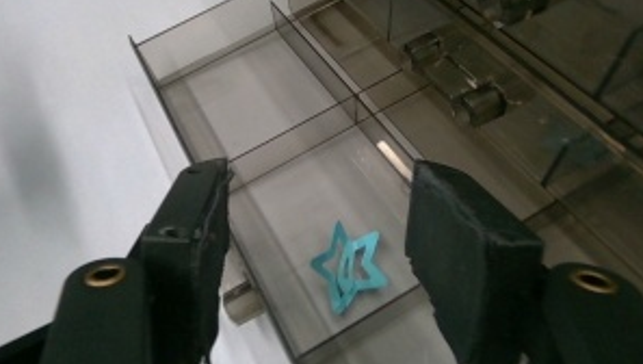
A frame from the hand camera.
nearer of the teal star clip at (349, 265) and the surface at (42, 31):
The teal star clip at (349, 265).
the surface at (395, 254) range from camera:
16.6 cm.
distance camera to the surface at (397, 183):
18.1 cm.
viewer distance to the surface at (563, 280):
6.8 cm.
